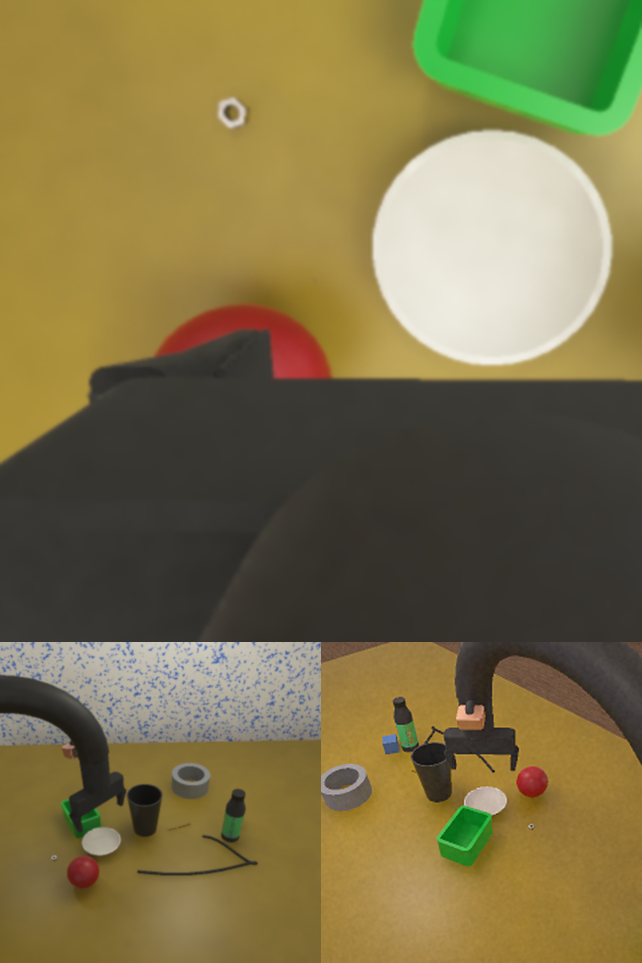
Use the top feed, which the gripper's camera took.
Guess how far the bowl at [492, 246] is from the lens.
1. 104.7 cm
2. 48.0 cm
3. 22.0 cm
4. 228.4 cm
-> 3.
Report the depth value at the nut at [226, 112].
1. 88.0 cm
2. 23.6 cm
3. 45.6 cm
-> 2.
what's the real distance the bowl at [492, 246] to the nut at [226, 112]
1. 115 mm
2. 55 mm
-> 1.
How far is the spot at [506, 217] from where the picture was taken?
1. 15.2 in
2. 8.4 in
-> 2.
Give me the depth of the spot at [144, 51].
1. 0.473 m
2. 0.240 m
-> 2.
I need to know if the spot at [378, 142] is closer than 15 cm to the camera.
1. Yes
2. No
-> 2.
